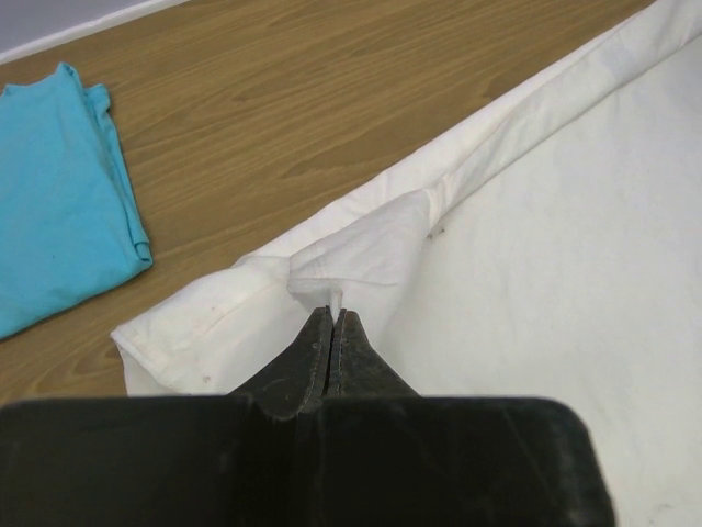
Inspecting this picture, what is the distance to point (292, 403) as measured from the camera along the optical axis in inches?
2.80

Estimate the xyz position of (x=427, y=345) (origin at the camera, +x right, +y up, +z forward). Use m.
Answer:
(0.049, -0.051, 0.291)

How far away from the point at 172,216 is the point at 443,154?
21.9cm

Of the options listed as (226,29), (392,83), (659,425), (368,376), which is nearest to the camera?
(368,376)

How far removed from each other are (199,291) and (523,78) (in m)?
0.33

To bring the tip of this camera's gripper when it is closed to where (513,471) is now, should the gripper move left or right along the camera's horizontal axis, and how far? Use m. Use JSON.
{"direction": "right", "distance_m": 0.017}

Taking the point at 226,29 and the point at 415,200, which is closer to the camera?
the point at 415,200

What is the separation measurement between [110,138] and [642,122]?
0.45 m

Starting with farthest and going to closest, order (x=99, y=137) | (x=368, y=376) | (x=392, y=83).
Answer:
(x=392, y=83) > (x=99, y=137) > (x=368, y=376)

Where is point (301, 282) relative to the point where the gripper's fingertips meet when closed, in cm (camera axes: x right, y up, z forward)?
(-2.5, 0.9, 10.2)

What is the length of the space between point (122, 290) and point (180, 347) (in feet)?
0.29

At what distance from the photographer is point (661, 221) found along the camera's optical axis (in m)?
0.32

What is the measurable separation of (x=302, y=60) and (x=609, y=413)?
373 mm

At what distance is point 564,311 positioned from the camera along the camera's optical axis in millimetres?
299

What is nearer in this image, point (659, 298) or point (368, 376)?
point (368, 376)

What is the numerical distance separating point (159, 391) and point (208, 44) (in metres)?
0.32

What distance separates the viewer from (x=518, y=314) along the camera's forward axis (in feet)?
0.98

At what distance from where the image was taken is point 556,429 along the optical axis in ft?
0.11

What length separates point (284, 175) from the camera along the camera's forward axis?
34.6cm

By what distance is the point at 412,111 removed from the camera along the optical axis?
1.205ft

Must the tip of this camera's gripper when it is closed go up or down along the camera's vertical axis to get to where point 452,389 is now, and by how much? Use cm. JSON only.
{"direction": "down", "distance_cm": 6.2}

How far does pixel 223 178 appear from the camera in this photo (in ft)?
1.14

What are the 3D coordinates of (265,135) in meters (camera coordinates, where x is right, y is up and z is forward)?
(-0.074, 0.113, 0.361)

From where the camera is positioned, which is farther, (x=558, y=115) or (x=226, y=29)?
(x=226, y=29)

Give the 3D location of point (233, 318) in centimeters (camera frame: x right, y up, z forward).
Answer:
(-7.6, -3.1, 27.0)

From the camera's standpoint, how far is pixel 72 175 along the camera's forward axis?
12.85 inches

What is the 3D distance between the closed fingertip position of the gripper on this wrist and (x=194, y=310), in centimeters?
15.0
